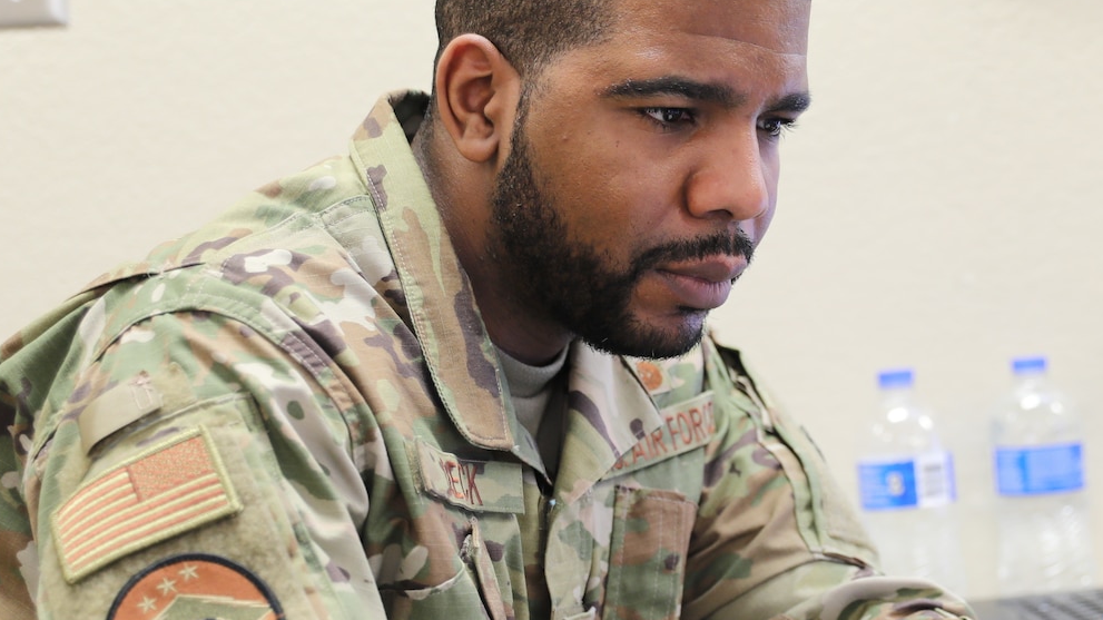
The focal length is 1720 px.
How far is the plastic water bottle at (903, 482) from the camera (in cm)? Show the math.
Edge pixels: (896, 368), (915, 577)
True size: about 21.5 cm
Size in the image = sqrt((915 - 896)^2 + (577 - 368)^2) = 210 px
Distance from the camera = focal length * true size / size in the image = 1720 * 21.5 / 210 = 176.1 cm
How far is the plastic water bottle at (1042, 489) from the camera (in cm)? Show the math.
Edge pixels: (1026, 357), (1048, 591)
True size: about 24.6 cm
Size in the image = sqrt((1048 - 1026)^2 + (591 - 357)^2) = 235 px
Distance from the camera = focal length * true size / size in the image = 1720 * 24.6 / 235 = 180.1 cm
